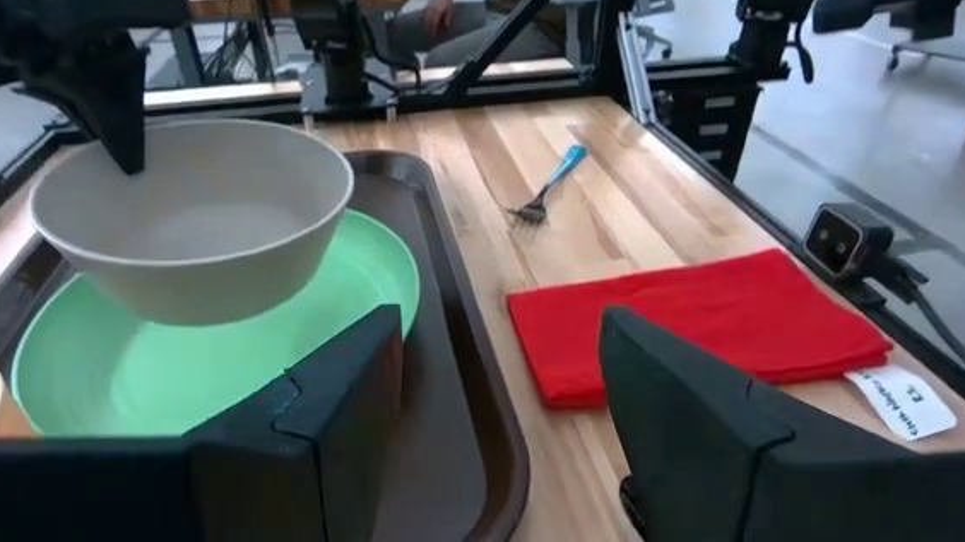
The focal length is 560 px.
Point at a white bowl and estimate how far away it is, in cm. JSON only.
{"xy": [190, 217], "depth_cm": 37.0}
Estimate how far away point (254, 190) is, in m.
0.386
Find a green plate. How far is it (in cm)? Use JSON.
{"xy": [166, 375], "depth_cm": 36.8}
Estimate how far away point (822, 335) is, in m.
0.368
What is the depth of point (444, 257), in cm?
45.9
